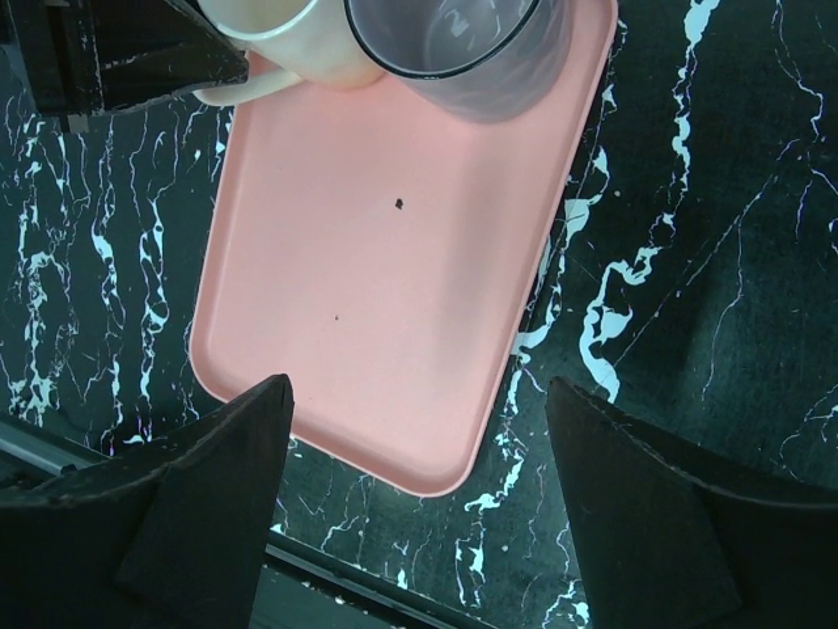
Q1. With x right, y up, z backward as the camera axes, give the position of the mug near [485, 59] relative to the gripper's fingertips in centimetres.
A1. (2.6, 12.2, -5.2)

